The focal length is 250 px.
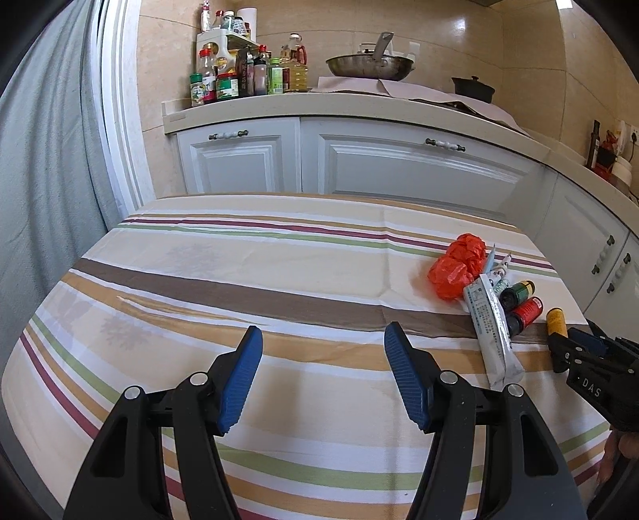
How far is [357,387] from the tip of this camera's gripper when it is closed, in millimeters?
56

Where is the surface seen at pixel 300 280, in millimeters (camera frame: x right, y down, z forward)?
(-21, 11, 235)

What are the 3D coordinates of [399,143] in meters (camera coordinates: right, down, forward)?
(0.204, -0.332, 0.567)

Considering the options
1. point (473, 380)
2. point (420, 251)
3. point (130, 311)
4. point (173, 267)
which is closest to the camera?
point (473, 380)

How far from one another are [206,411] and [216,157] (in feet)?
2.359

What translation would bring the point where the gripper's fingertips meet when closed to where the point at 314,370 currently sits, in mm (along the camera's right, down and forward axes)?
(-6, 37, 32)

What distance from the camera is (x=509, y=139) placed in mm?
474

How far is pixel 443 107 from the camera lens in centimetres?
50.2

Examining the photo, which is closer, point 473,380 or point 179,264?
point 473,380

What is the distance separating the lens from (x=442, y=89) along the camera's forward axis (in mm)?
824

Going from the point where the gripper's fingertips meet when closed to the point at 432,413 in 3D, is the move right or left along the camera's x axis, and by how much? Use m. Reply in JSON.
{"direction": "right", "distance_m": 0.035}

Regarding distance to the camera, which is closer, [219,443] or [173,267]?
[219,443]

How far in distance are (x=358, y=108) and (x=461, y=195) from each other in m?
0.394

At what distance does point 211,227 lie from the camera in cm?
31.7

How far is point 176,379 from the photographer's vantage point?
0.479 feet

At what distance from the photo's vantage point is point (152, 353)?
16.0 cm

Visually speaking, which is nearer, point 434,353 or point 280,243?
point 434,353

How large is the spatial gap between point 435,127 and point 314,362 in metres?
0.626

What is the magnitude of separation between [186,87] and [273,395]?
911 mm

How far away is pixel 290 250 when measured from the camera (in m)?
0.274

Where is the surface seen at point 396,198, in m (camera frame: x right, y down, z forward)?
(0.215, -0.204, 0.670)

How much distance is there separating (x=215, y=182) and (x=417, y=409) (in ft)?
2.505

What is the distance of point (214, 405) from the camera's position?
0.065 metres

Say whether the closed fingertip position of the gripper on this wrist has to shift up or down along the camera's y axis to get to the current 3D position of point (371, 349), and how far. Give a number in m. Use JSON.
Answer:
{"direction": "down", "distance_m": 0.026}

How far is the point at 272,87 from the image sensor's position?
0.666 m

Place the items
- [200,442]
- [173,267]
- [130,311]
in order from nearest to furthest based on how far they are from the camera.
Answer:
[200,442] → [130,311] → [173,267]

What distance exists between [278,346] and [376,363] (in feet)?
0.243
